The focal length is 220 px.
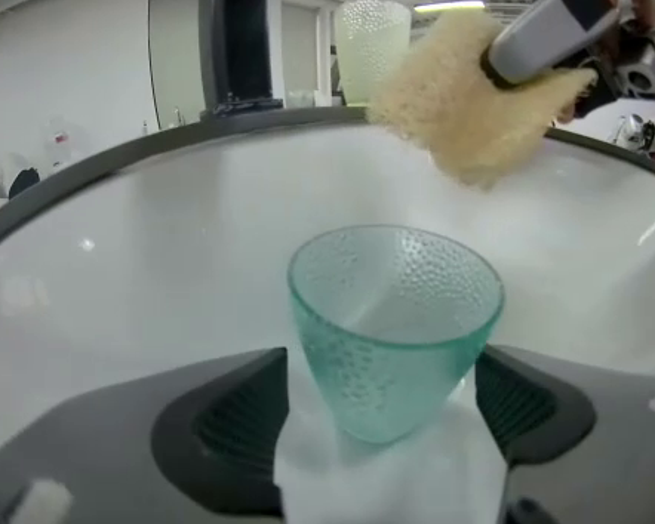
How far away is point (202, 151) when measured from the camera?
104 mm

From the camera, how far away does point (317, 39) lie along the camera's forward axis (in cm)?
258.4

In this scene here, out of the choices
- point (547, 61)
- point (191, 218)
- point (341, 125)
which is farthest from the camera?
point (341, 125)

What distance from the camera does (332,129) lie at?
0.147m

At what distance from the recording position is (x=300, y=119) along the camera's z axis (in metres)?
0.130

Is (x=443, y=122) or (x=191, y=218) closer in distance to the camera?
(x=443, y=122)

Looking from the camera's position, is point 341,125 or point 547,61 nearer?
point 547,61

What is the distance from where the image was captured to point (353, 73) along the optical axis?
0.164 m

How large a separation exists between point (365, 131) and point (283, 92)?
3.633 metres

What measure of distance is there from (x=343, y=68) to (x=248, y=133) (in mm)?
131

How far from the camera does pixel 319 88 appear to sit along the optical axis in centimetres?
302.3

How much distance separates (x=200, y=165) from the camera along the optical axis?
10.3 centimetres

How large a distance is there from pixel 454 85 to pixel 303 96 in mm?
3861

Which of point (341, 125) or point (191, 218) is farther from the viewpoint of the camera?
point (341, 125)

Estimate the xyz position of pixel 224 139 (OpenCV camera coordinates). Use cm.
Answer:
(-5.8, -6.4, 11.0)

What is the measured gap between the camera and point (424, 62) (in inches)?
2.79

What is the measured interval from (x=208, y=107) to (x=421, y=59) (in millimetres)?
144

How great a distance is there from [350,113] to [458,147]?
0.109 meters

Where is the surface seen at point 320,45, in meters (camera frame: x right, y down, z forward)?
(-0.318, -3.362, 2.643)

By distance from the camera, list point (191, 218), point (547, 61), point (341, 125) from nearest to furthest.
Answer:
point (547, 61) → point (191, 218) → point (341, 125)

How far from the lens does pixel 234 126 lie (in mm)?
110

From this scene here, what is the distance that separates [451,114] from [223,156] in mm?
113

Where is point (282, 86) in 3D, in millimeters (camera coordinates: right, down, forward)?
(-793, -2517, 2768)
